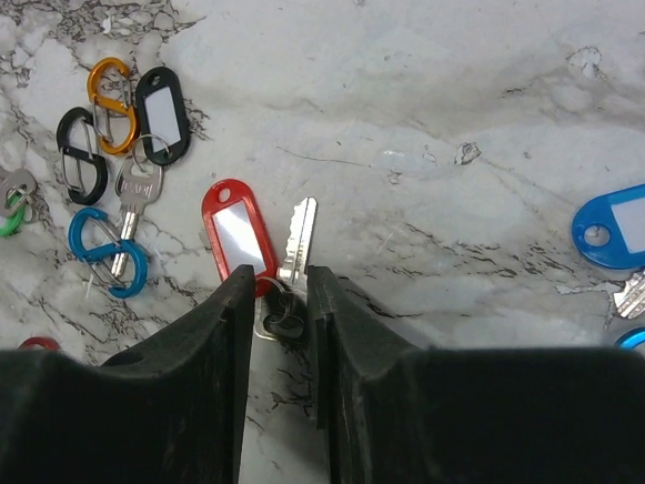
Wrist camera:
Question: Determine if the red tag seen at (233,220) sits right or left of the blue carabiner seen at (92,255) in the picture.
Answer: right

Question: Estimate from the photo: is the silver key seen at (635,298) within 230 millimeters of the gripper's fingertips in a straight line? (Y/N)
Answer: Y

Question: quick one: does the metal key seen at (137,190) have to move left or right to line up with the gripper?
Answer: right

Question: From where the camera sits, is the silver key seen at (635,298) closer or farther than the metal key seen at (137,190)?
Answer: closer

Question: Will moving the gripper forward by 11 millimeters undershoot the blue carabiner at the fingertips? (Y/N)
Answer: Y

